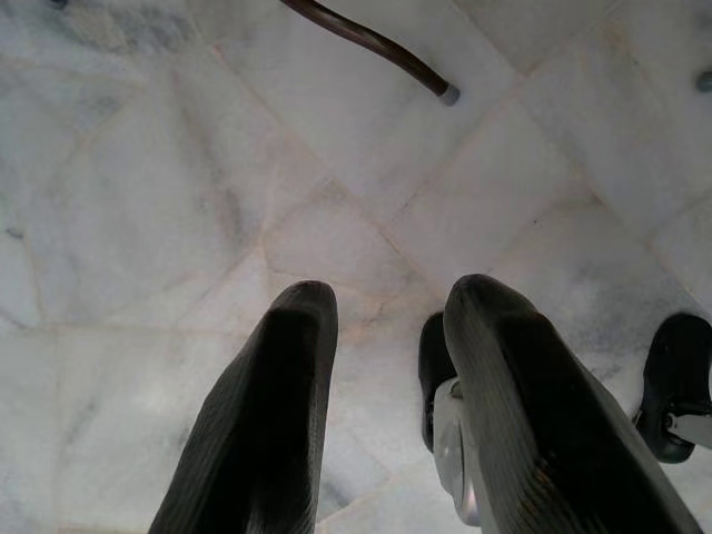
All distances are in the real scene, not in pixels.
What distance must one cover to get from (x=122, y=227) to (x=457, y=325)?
734 millimetres

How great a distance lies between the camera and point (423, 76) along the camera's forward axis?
595 mm

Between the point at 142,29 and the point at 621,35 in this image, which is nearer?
the point at 621,35

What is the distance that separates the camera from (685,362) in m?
0.598

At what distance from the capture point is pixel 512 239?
645mm

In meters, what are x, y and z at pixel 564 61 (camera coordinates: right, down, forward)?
(0.299, -0.291, 0.636)

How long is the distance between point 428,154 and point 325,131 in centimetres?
15.7

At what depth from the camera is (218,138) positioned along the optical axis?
692 millimetres

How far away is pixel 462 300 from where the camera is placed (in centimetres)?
9.3

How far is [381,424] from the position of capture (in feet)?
2.170

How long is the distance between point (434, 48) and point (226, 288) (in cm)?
47.2

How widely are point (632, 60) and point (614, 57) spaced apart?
25mm

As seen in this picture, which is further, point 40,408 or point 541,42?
point 40,408

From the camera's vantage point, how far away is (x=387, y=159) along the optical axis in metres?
0.662

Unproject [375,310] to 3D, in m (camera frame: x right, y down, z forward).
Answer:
(0.030, 0.066, 0.664)

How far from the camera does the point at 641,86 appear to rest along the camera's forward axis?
0.626 meters

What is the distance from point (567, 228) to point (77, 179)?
29.90 inches

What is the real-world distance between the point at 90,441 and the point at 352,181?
58.9cm

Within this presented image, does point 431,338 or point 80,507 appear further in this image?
point 80,507

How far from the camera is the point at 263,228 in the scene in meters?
0.684

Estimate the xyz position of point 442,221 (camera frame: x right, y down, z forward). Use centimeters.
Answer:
(12.6, -6.4, 65.4)
